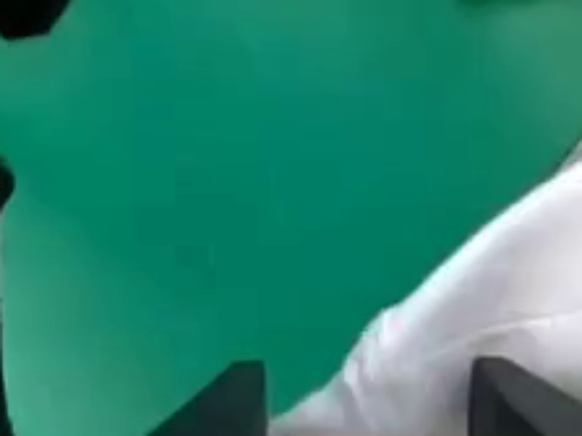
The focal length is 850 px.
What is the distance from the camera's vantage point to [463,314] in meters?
0.11

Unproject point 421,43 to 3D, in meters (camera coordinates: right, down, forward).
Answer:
(0.052, -0.069, 0.338)

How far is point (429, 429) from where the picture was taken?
0.11m

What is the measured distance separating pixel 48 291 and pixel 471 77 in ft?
0.75

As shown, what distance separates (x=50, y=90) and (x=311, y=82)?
0.591 feet

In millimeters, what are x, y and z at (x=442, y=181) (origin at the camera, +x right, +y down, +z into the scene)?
(55, -13, 310)

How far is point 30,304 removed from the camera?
0.42 meters

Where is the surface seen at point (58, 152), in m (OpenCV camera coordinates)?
(-0.124, -0.034, 0.452)

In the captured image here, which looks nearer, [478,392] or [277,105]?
[478,392]

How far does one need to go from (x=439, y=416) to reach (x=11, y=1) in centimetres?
8.9

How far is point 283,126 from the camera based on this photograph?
0.37 meters

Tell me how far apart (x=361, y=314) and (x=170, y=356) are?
9.3 centimetres

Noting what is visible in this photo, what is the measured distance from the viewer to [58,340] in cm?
40.2

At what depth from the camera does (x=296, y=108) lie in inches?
14.40

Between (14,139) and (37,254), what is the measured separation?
83 mm

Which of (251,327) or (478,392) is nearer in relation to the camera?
(478,392)

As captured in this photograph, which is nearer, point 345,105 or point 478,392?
point 478,392

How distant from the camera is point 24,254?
1.440 feet

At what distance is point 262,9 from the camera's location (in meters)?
0.40

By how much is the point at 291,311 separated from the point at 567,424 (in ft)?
0.83

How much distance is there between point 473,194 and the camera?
30.1cm
